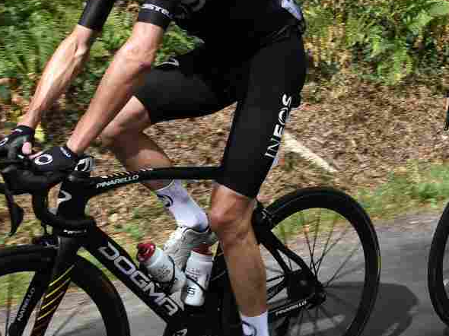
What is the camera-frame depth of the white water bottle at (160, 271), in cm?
378.1
